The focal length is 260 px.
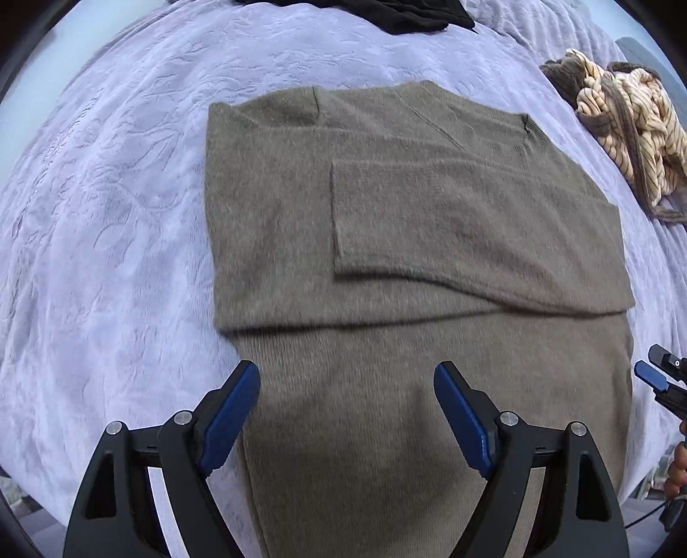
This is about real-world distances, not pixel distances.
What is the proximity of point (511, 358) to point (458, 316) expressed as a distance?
0.05 metres

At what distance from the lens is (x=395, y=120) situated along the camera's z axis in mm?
177

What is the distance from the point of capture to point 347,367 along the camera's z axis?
0.427 feet

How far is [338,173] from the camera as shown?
157 millimetres

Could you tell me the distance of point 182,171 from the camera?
0.15 metres

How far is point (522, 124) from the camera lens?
20.0 cm

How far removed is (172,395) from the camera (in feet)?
0.40

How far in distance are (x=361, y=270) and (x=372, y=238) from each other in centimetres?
2.1

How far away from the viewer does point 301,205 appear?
0.15 metres

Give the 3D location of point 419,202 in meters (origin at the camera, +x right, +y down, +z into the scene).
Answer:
(0.049, -0.058, 0.161)

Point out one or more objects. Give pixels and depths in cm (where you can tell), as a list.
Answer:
- lilac bedspread (107, 214)
- black garment (386, 13)
- olive-brown knit sweater (386, 240): 15.0 cm

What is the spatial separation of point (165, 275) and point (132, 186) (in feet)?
0.29

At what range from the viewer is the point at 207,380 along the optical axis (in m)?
0.12

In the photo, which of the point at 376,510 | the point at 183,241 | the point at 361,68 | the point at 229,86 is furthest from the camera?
the point at 361,68

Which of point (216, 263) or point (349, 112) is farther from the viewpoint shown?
point (349, 112)

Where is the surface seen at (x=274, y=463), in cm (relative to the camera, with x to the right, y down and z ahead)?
(-3.7, 9.0, 11.3)

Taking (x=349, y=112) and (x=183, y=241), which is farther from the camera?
(x=349, y=112)

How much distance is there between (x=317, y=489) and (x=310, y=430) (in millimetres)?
38
